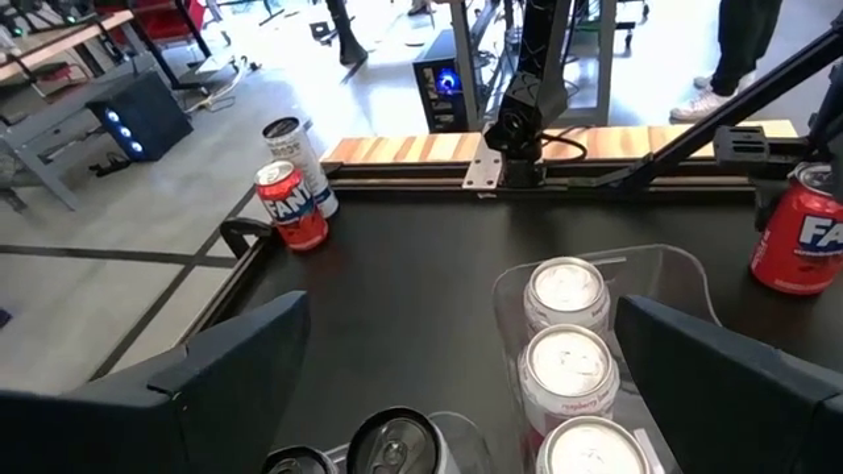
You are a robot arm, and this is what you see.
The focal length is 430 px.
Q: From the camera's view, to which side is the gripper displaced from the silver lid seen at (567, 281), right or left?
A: left
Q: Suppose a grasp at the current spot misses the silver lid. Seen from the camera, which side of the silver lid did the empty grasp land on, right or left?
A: left
